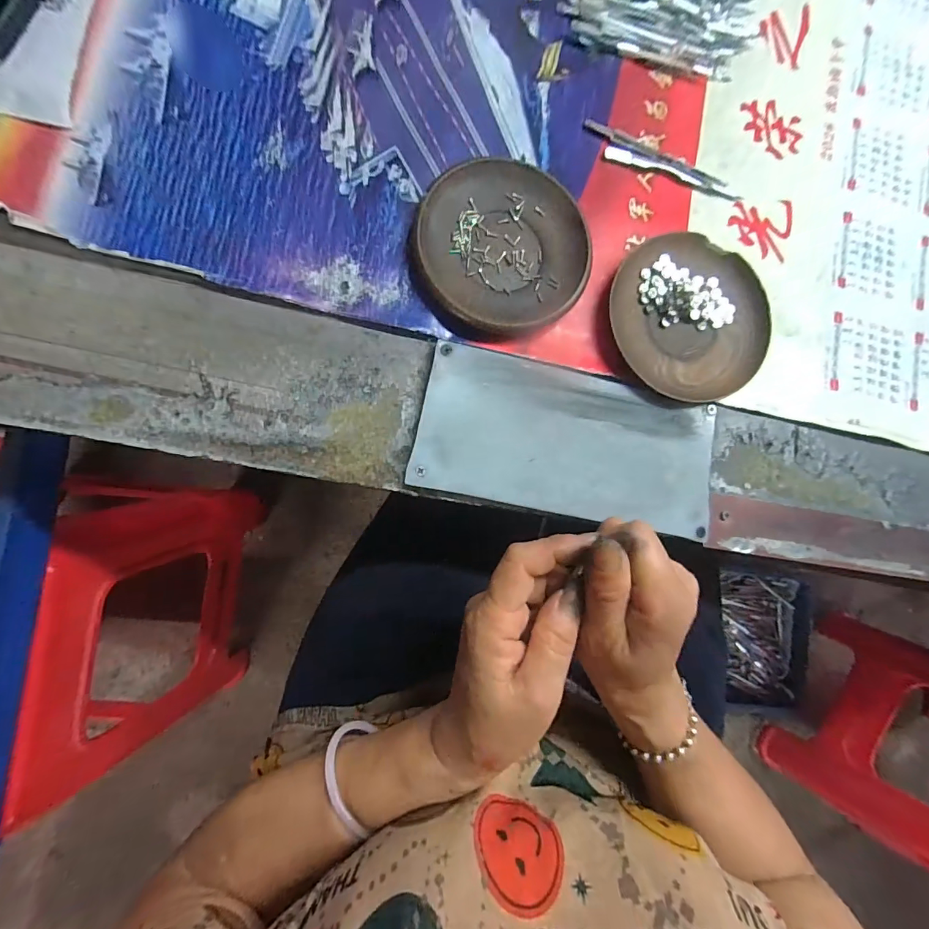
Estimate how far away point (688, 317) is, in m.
0.299
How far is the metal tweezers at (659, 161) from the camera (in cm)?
31.9
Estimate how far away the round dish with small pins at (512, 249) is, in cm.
29.1
